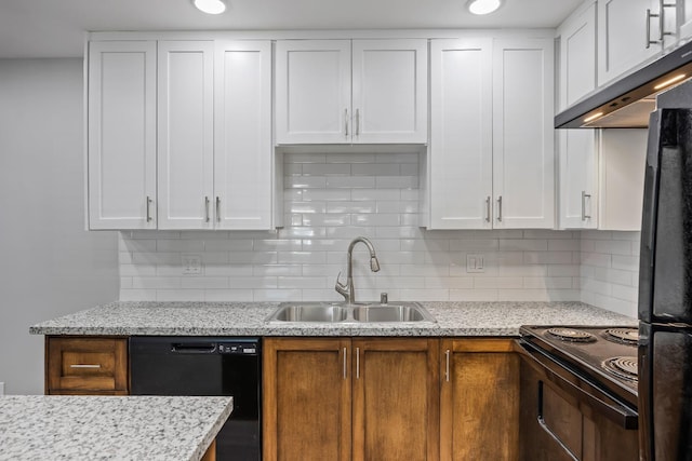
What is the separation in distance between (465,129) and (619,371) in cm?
139

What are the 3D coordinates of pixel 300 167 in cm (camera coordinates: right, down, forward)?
(-28, -38, 261)

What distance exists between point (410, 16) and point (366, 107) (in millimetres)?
498

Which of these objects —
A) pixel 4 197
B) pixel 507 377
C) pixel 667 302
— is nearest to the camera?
pixel 667 302

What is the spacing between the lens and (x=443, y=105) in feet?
7.52

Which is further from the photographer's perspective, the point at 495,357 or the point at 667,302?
the point at 495,357

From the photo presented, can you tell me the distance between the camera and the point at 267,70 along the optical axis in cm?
230

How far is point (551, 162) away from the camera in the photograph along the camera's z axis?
7.50 ft

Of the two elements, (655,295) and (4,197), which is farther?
(4,197)

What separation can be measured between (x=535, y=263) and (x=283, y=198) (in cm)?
157

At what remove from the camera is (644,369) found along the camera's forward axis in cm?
77

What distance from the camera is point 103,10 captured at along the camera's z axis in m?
2.15

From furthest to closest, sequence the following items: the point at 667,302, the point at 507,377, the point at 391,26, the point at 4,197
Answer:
the point at 4,197 > the point at 391,26 > the point at 507,377 > the point at 667,302

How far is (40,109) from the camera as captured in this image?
2738 mm

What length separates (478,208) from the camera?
90.4 inches

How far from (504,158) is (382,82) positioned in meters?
0.76

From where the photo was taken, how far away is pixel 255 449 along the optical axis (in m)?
1.93

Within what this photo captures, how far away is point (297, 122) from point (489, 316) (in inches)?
55.5

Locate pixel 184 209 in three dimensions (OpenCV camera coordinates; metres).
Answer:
(-0.87, -0.11, 2.32)

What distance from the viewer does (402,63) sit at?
230 centimetres

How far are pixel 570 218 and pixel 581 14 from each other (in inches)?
38.5

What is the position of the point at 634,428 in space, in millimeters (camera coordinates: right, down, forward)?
(780, 536, 1168)
